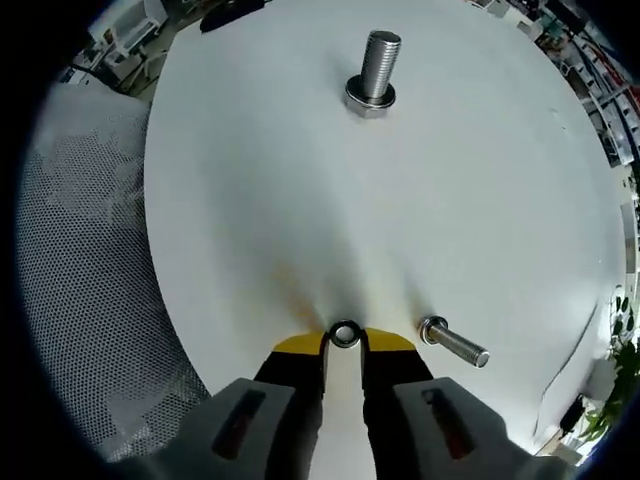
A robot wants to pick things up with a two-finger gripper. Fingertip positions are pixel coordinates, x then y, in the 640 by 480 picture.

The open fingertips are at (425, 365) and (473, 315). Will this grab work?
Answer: Yes

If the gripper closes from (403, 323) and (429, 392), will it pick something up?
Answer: No

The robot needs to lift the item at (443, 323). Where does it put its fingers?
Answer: [[433, 373], [466, 306]]

